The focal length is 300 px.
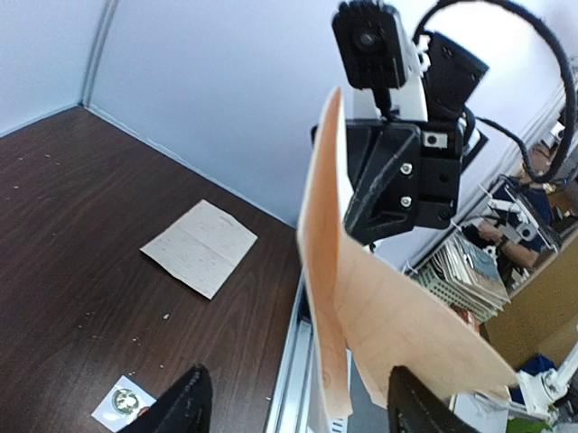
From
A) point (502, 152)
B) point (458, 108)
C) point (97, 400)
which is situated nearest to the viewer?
point (458, 108)

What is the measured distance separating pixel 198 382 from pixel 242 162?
671 millimetres

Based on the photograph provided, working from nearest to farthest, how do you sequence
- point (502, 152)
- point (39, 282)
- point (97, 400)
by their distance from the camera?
1. point (97, 400)
2. point (39, 282)
3. point (502, 152)

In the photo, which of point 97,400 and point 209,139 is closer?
point 97,400

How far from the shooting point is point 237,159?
0.711 m

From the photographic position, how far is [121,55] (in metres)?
0.599

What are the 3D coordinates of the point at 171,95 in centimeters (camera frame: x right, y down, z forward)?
(-30.3, -31.4, 64.6)

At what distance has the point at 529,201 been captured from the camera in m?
0.552

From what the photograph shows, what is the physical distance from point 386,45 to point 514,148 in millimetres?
633

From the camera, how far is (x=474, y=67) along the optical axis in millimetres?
185

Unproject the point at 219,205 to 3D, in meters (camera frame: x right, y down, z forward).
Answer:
(-0.164, -0.043, 0.634)

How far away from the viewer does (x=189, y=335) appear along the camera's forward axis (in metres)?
0.390

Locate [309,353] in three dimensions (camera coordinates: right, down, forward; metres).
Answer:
(0.020, 0.210, 0.470)

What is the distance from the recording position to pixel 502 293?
736 millimetres

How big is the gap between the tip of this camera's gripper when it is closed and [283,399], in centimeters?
35.3

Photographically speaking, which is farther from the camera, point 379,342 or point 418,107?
point 418,107

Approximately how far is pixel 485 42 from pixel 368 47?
563 mm

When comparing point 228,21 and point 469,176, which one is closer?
point 228,21

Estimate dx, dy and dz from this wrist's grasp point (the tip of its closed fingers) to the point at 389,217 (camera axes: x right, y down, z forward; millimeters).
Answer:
(54, -57, 81)

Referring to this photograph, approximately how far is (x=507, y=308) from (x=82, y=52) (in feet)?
11.184

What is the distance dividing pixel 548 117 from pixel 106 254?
3.024ft

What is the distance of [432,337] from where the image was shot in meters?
0.076

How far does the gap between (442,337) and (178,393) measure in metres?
0.075

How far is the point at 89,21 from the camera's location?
50.2 cm

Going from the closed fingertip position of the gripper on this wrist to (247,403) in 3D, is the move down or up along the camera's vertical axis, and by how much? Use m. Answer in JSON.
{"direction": "down", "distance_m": 0.185}

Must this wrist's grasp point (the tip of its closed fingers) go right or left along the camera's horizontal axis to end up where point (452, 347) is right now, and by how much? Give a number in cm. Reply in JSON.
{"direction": "right", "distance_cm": 4.2}

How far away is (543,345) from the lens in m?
1.781
